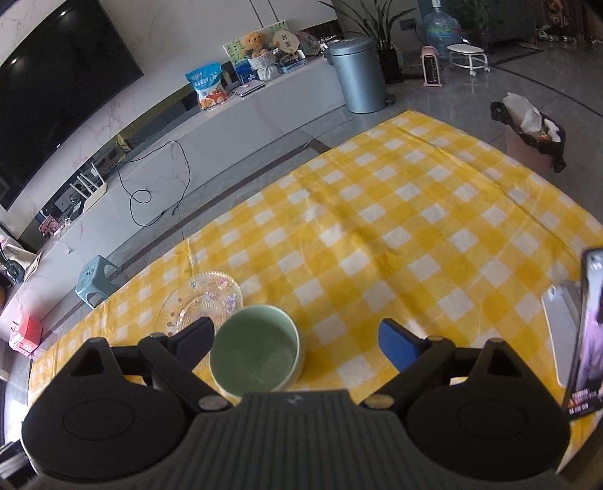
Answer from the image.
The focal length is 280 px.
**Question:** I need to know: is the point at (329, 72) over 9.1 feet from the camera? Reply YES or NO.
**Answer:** NO

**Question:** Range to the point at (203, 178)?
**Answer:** approx. 4.6 feet

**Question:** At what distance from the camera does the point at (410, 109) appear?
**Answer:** approx. 4.1 feet

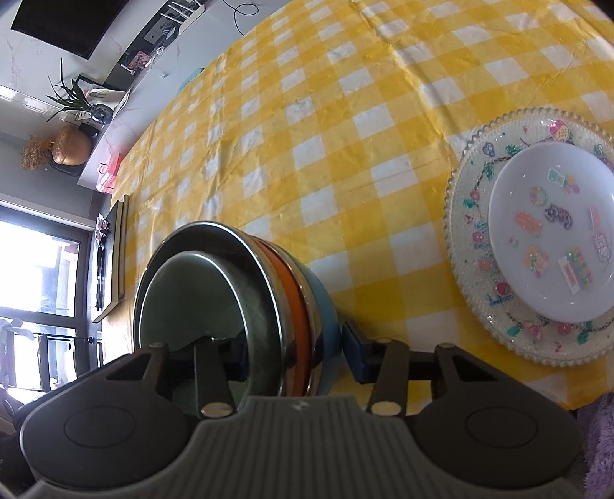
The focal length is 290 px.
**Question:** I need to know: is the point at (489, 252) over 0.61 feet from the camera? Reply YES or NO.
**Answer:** NO

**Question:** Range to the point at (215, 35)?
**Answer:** approx. 3.5 feet

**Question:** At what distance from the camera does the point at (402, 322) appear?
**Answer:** approx. 0.6 feet

